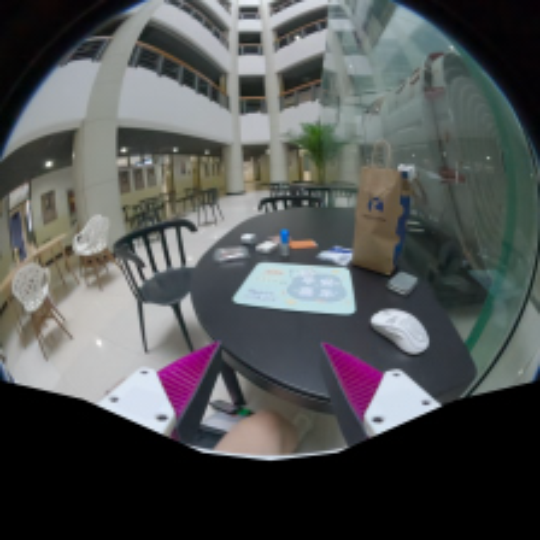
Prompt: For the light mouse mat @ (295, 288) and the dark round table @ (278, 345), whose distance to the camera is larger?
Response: Probably the light mouse mat.

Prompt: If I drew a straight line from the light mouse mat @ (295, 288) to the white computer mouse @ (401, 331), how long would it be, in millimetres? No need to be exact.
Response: Roughly 266mm in a straight line.

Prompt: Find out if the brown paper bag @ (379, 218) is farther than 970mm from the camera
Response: no

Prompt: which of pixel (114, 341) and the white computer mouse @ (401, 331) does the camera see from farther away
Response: Pixel (114, 341) is deeper.

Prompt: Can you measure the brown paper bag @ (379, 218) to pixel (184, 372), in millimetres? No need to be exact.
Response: Best guess: 531mm.

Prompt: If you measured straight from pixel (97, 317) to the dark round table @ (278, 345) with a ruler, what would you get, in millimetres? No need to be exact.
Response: Looks like 2192mm.

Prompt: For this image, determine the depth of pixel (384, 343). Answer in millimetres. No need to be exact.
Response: It's 306mm away.

